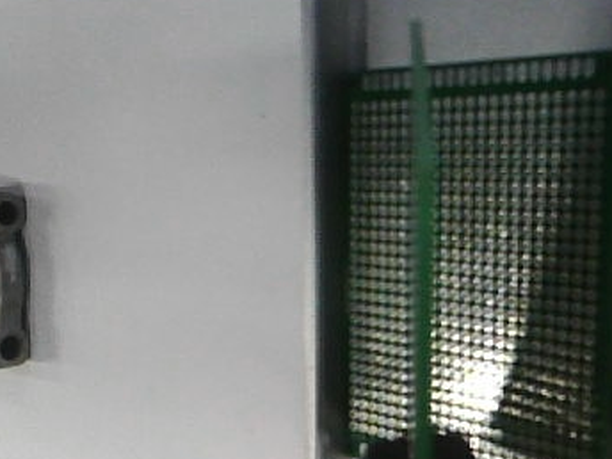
> Which one is deeper in the image, point [281, 205] or point [18, 219]?
Point [18, 219]
> If I'm looking through this camera, how far away is point [75, 376] in mm?
263 millimeters
> If I'm looking through this camera, how far away is point [217, 169] in mm?
214 millimeters
